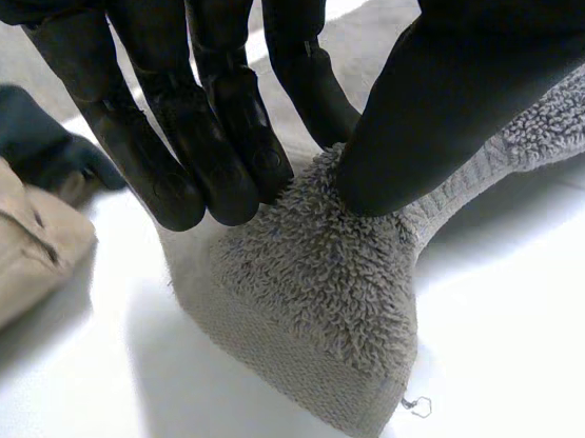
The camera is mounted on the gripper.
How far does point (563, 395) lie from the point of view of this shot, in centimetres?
12.6cm
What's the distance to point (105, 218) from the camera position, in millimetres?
281mm
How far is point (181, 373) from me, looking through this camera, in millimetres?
165mm
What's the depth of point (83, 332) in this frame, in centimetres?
19.5cm
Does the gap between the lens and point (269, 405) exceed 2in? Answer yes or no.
yes
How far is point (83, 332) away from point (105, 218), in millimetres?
106mm
